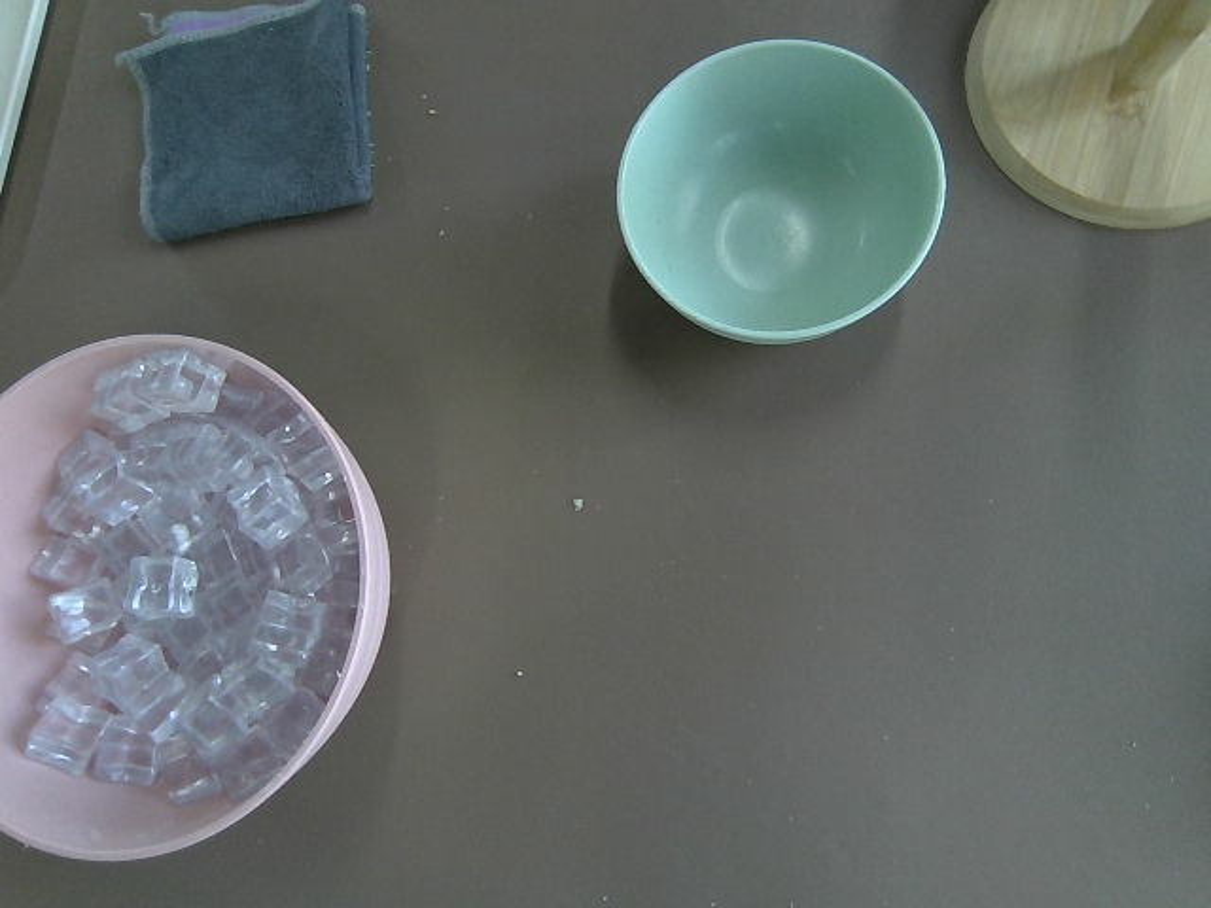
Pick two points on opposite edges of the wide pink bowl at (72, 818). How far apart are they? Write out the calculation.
True size ≈ 18.7 cm
Edge pixels: (194, 339), (194, 842)
Size in pixels = 842 - 339 = 503 px
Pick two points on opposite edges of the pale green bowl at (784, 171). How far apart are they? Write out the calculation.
True size ≈ 13.2 cm
Edge pixels: (673, 82), (888, 297)
Size in pixels = sqrt((888 - 673)^2 + (297 - 82)^2) = 304 px
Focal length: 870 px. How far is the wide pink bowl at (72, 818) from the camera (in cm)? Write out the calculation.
Distance from the camera = focal length * true size / size in pixels = 870 * 18.7 / 503 = 32.3 cm
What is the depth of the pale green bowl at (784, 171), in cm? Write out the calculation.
Distance from the camera = focal length * true size / size in pixels = 870 * 13.2 / 304 = 37.8 cm
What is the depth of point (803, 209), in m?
0.41
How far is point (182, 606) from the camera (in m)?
0.37
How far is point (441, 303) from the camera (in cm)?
43.9
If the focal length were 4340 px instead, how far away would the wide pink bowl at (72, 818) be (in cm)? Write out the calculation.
Distance from the camera = focal length * true size / size in pixels = 4340 * 18.7 / 503 = 161.3 cm
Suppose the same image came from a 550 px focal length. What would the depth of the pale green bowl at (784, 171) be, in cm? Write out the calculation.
Distance from the camera = focal length * true size / size in pixels = 550 * 13.2 / 304 = 23.9 cm
